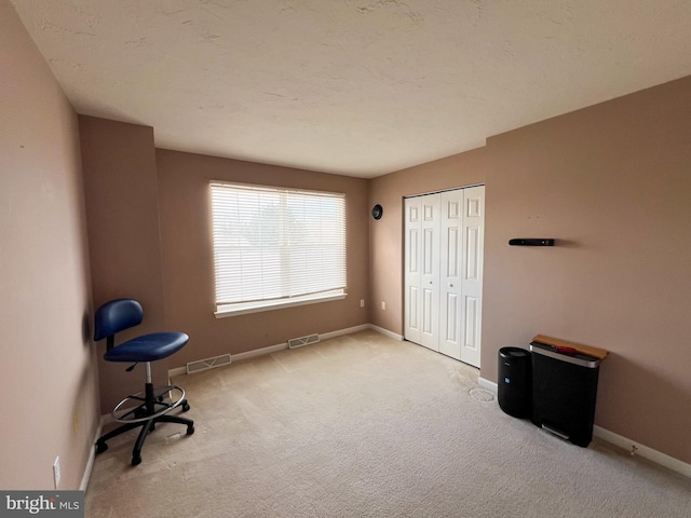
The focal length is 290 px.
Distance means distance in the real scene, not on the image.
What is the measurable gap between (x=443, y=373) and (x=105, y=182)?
3678 mm

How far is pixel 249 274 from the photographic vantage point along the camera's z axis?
3652 millimetres

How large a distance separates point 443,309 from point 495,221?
1.35m

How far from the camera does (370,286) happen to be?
4.77m

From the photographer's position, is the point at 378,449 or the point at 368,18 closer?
the point at 368,18

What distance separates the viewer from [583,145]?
218 cm

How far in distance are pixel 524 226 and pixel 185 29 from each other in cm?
274

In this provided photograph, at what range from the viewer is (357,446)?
6.97ft

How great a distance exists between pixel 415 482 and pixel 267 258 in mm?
2809

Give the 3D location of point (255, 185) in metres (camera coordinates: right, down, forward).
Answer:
(-1.11, -0.91, 3.57)

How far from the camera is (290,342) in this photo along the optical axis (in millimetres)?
3967

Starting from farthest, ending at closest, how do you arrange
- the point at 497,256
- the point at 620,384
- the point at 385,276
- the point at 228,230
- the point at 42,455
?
the point at 385,276
the point at 228,230
the point at 497,256
the point at 620,384
the point at 42,455

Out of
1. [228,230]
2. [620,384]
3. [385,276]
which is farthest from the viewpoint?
[385,276]

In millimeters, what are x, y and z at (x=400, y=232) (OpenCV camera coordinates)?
(784, -380, 4160)

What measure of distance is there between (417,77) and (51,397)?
257 cm

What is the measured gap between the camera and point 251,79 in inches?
68.9

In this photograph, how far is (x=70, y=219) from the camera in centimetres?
188

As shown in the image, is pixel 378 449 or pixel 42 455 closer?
pixel 42 455

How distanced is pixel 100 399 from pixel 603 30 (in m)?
4.04

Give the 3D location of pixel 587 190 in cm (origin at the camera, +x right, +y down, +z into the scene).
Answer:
(183, -52, 218)

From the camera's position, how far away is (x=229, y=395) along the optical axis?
2.81 m

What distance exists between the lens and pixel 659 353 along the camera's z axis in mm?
1909

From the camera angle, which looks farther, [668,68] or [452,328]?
[452,328]
